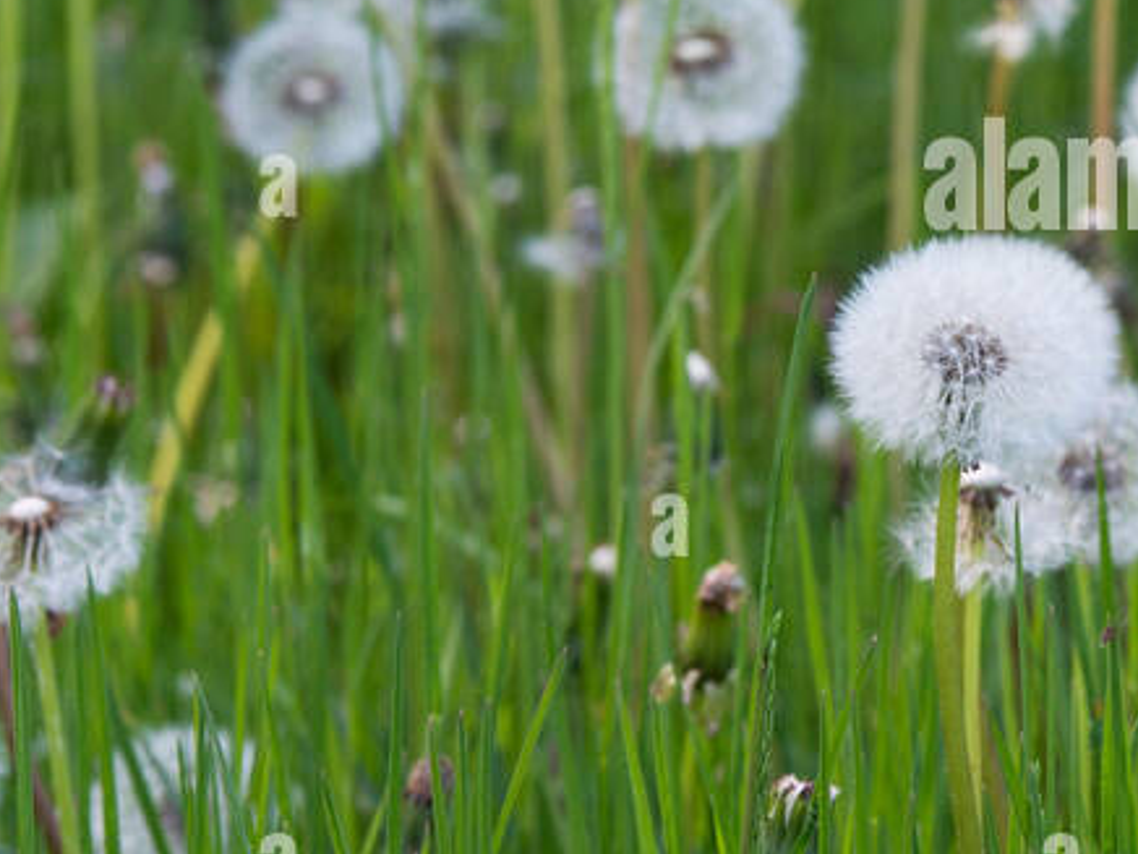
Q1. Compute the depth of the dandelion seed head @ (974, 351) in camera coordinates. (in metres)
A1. 0.792

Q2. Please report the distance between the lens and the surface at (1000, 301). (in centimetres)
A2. 79.3

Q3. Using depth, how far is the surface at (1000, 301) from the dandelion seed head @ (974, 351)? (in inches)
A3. 0.4

